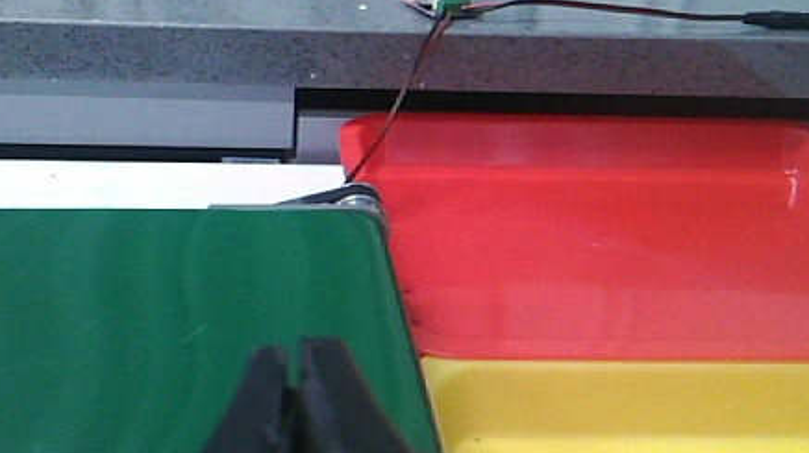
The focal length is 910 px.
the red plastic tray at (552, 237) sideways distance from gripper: Right: 0.144 metres.
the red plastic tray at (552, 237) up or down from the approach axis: Down.
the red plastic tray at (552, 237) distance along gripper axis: 0.377 metres.
